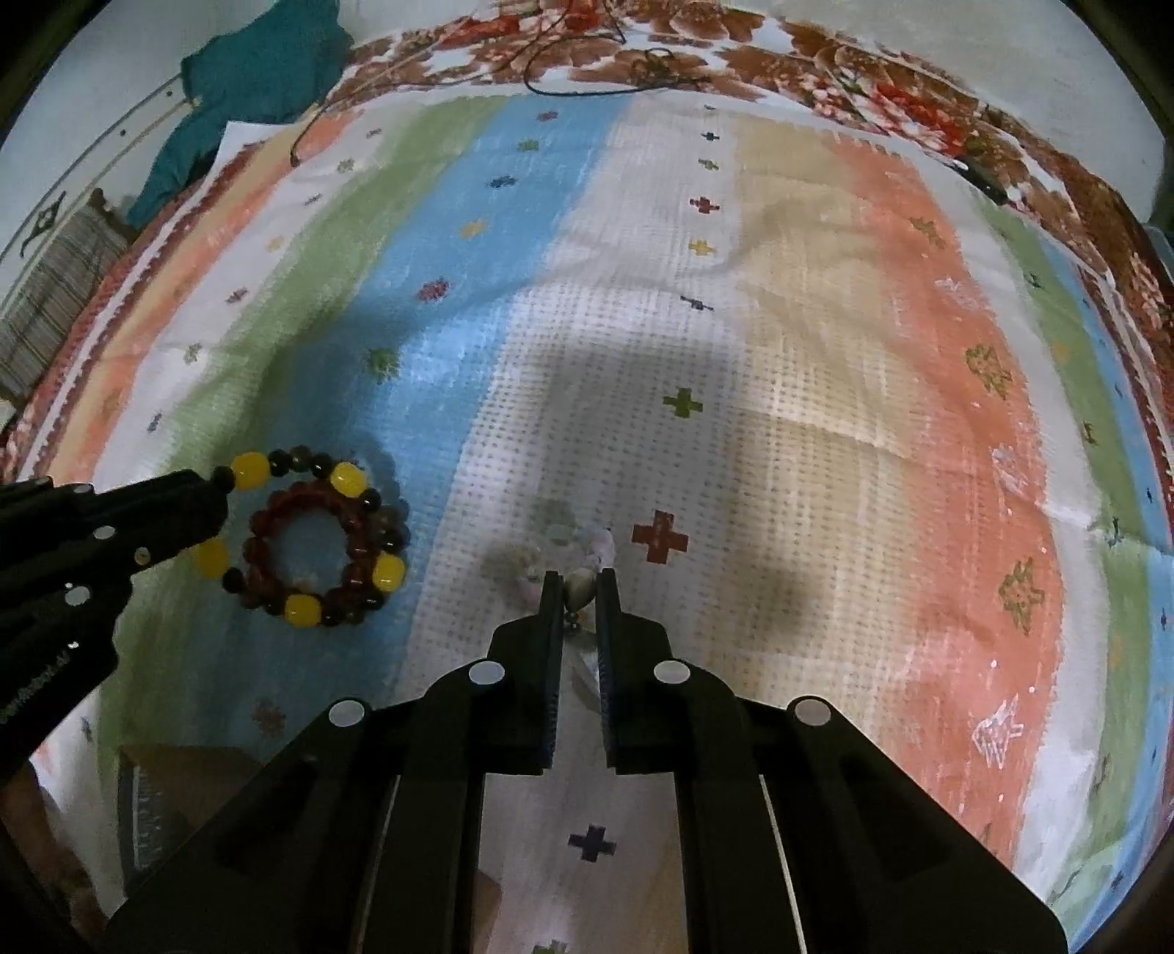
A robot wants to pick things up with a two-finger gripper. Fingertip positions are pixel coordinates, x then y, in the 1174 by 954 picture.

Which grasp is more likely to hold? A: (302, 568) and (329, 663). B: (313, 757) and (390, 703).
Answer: A

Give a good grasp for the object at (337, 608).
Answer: [[311, 559], [327, 668]]

